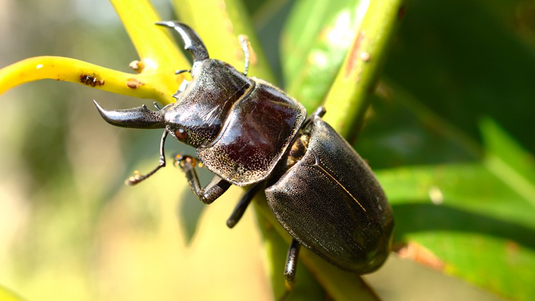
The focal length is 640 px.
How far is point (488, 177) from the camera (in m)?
0.102
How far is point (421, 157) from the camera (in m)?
0.100
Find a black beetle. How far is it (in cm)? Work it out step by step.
Position in the image: (271, 159)
Edges: (157, 23), (389, 248)
Span in pixels = sqrt((389 - 157)^2 + (248 - 23)^2) = 323 px
Real span ≈ 4.2 cm
Depth = focal length * real span / span in pixels = 640 * 4.2 / 323 = 8.3 cm
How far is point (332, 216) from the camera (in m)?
0.083
